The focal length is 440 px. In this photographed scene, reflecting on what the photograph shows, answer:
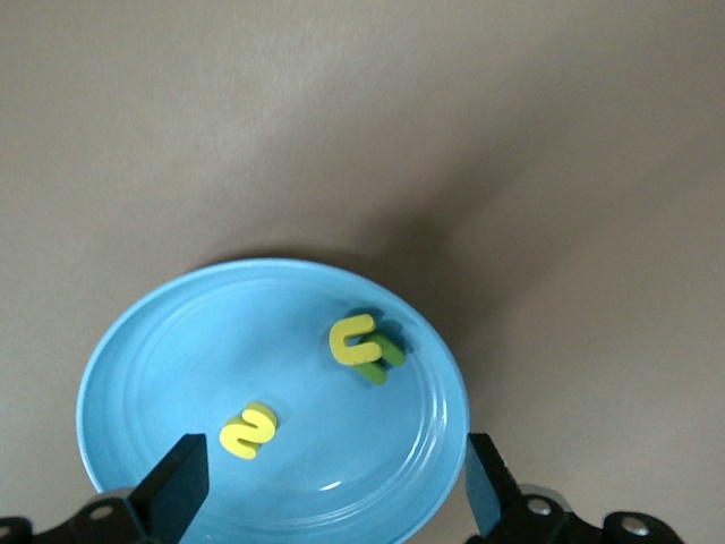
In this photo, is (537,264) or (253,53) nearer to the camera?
(253,53)

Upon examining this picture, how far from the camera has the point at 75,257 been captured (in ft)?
0.70

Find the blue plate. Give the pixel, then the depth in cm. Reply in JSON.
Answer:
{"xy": [148, 363], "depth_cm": 22.2}

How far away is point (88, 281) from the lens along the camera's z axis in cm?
21.8

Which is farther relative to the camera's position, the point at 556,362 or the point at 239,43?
the point at 556,362

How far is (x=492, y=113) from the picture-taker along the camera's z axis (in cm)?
20.6

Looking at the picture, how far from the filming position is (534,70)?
201 millimetres

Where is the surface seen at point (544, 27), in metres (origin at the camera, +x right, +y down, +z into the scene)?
(0.080, -0.112, 0.196)

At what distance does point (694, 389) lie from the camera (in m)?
0.26

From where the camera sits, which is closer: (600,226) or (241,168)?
(241,168)

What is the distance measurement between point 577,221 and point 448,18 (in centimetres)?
11.7

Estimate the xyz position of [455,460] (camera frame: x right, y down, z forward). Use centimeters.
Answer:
(4.9, 10.0, 23.7)

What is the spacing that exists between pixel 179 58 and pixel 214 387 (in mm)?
160

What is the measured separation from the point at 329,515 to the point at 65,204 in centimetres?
22.1

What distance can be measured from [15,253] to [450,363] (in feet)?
0.72

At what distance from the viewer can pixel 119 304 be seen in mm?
223

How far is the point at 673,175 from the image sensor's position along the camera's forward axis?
0.723 feet

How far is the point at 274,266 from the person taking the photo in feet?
0.64
